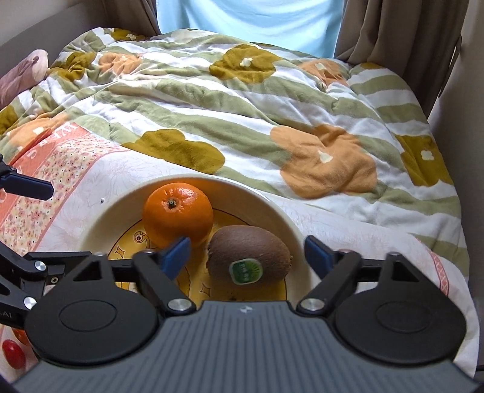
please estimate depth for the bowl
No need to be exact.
0.19 metres
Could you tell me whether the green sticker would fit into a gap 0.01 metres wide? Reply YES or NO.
NO
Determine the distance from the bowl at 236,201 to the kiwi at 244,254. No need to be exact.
0.06 metres
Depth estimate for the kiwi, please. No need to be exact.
0.15 metres
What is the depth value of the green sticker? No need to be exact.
0.14 metres
